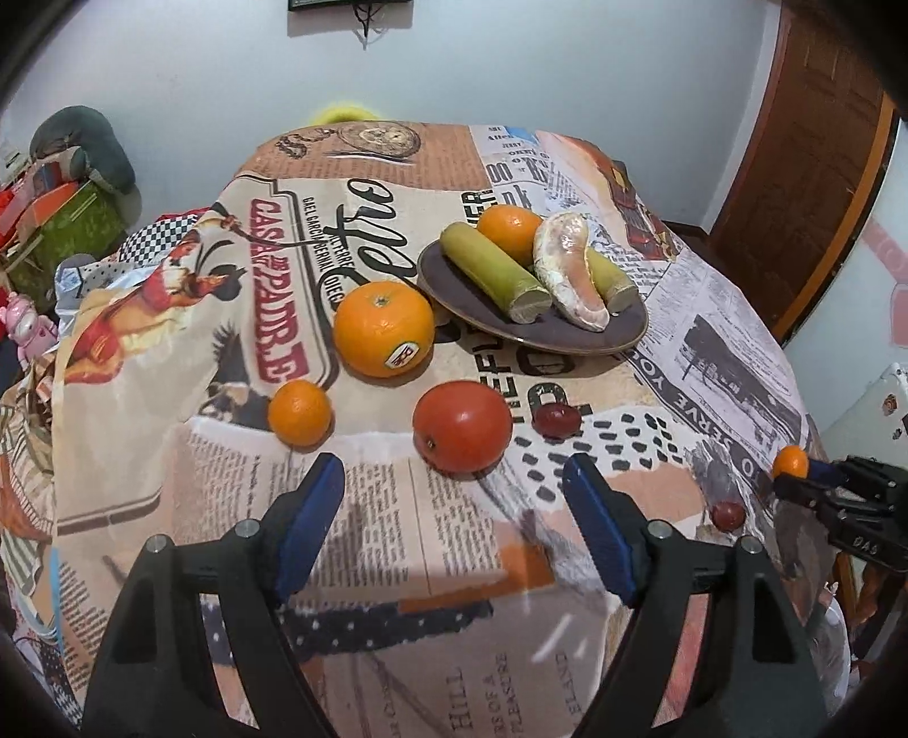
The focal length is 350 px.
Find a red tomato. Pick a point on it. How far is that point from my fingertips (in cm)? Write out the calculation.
Where the fingertips would meet: pixel (454, 457), depth ~ 13.1 cm
Red tomato: pixel (461, 426), depth ~ 16.1 cm
Forward = object depth - fingertip depth = 16.1 - 13.1 = 3.0 cm
Right of the fingertips ~ 0.3 cm
Down from the fingertips ~ -0.7 cm
Straight-line distance = sqrt(forward**2 + right**2 + down**2) = sqrt(3.0**2 + 0.3**2 + (-0.7)**2) = 3.1 cm
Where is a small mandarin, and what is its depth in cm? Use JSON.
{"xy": [299, 411], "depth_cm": 17.2}
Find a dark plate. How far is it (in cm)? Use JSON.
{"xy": [568, 335], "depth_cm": 24.4}
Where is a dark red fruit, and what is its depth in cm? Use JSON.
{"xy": [558, 419], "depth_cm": 19.7}
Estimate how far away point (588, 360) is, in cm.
23.9
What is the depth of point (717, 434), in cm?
21.4
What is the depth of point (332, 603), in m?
0.13
